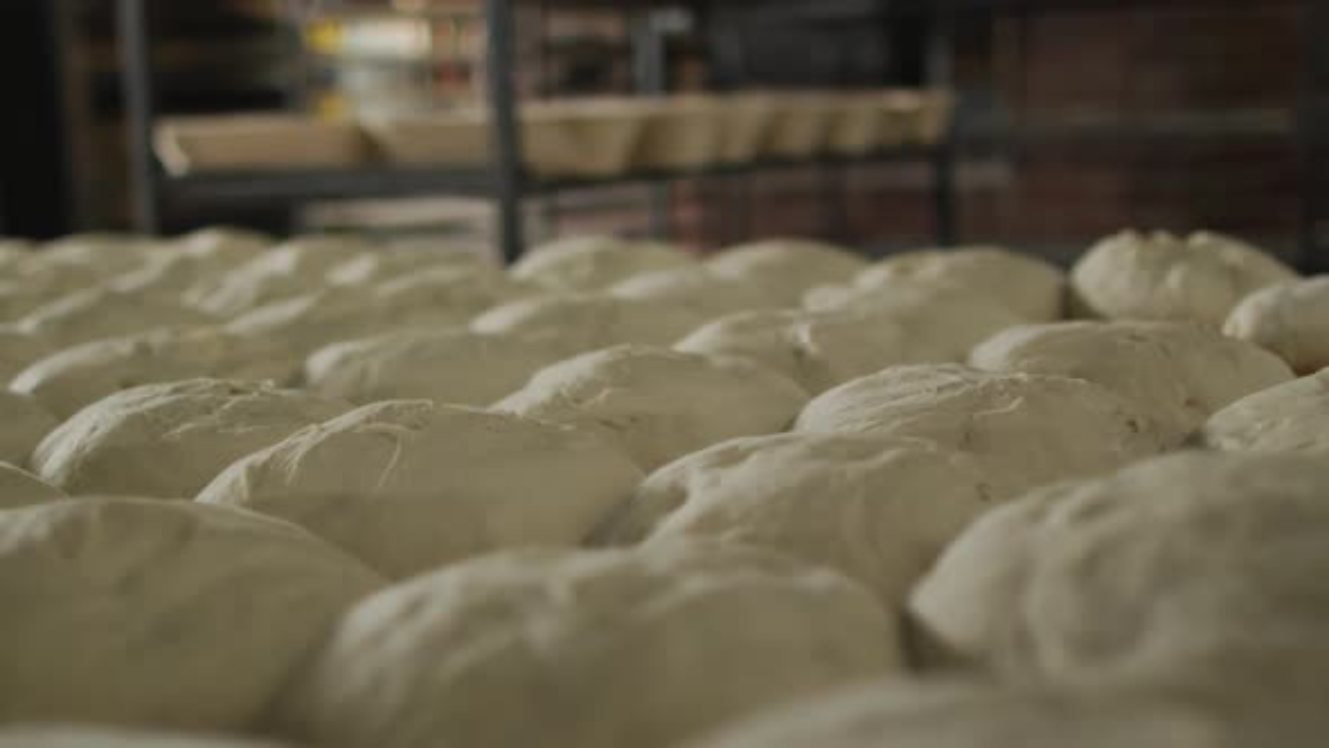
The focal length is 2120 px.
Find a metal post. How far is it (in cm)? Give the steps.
Location: (949, 140)
Endpoints: (940, 14), (947, 244)
Size in the image = √((947 − 940)² + (244 − 14)²) = 230 px
Actual size ≈ 38.0 cm
Depth = focal length × actual size / size in the image = 2120 × 38.0 / 230 = 350.3 cm
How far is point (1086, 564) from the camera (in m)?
1.217
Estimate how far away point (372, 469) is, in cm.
138.8
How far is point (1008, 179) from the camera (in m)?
4.220
